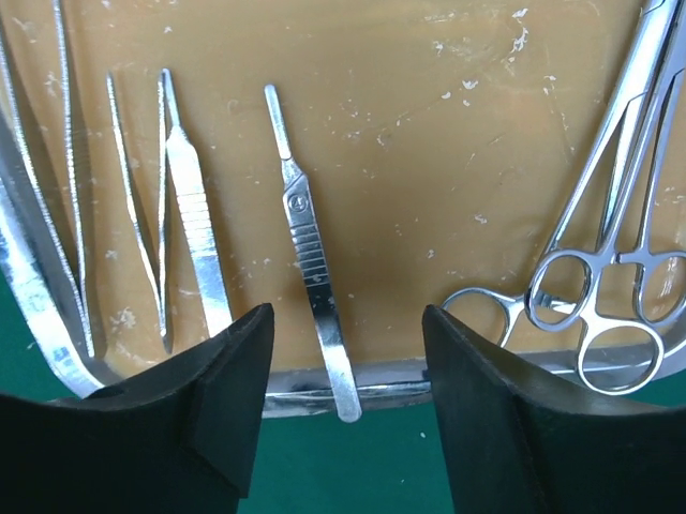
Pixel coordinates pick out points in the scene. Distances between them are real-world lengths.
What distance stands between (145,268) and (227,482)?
3.67 inches

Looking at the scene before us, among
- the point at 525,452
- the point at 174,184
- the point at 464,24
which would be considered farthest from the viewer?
the point at 174,184

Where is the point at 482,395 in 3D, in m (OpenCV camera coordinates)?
(0.026, 0.026, 0.082)

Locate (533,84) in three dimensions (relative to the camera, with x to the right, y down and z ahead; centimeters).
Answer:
(5.6, -5.6, 12.9)

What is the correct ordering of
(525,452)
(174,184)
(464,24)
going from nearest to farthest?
(525,452)
(464,24)
(174,184)

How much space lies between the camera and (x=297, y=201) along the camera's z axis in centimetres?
14.4

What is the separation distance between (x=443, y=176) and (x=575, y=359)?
8.7 cm

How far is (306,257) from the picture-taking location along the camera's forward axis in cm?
14.9

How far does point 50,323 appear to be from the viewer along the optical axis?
0.159m

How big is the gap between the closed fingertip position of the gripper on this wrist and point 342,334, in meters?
0.014

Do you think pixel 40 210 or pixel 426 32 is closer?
pixel 426 32

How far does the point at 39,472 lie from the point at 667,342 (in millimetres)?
190

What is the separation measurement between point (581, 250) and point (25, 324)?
21.4cm

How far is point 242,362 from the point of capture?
0.348ft

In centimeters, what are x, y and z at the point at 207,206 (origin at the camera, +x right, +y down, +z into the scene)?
(-5.0, -2.0, 14.5)

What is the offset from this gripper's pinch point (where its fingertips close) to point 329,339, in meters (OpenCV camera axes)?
(-0.007, 0.011, 0.009)

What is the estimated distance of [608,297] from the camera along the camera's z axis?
0.502 feet

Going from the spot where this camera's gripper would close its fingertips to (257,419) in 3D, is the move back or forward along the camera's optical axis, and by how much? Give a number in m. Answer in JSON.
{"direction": "back", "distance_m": 0.027}

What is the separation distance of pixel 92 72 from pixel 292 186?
0.237ft

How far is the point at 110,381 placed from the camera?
0.169 m

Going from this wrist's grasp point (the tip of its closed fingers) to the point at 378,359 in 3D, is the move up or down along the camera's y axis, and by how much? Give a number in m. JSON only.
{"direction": "down", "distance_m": 0.020}

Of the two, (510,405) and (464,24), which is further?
(464,24)

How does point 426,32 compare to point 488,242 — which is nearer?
point 426,32

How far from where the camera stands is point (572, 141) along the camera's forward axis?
0.441 ft

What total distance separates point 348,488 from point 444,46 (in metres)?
0.186

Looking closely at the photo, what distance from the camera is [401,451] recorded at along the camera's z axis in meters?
0.186

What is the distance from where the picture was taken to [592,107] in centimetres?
13.1
